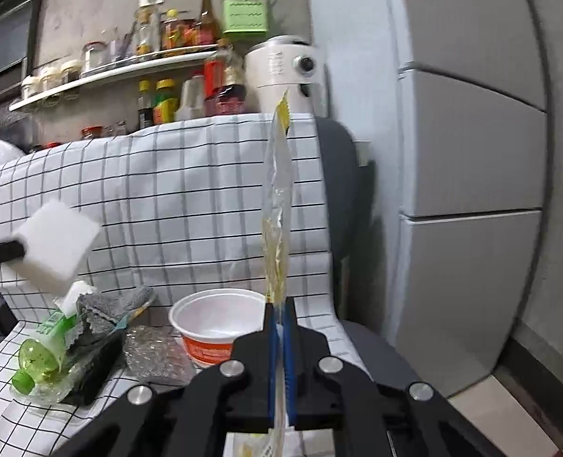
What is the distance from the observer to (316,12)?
0.76 meters

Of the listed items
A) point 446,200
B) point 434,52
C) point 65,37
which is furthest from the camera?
point 65,37

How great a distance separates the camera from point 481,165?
0.47m

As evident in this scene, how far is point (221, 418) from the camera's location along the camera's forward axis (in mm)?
61

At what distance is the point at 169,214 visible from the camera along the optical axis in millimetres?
445

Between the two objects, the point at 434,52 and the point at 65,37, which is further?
the point at 65,37

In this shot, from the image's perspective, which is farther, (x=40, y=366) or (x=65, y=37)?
(x=65, y=37)

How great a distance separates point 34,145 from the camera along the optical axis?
2.507 feet

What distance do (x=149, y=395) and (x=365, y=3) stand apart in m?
0.71

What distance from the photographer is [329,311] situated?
49.6cm

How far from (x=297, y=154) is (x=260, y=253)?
0.18m

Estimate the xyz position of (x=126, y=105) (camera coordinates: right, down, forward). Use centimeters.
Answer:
(-50.9, -41.6, 80.6)

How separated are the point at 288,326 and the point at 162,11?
103.4cm

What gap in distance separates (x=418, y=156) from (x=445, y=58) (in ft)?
0.67

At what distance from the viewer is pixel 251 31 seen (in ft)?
2.47

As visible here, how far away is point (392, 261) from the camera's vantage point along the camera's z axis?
1.824ft

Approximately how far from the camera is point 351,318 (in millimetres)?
745

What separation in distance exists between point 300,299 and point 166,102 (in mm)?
690

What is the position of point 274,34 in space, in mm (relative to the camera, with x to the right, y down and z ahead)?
(-20, -663, 828)

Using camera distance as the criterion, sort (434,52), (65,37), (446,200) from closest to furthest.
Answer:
(434,52)
(446,200)
(65,37)

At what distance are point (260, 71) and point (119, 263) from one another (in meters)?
0.58

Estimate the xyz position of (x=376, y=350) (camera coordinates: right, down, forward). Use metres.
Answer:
(0.136, 0.173, 0.373)

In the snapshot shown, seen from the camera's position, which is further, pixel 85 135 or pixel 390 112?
pixel 85 135
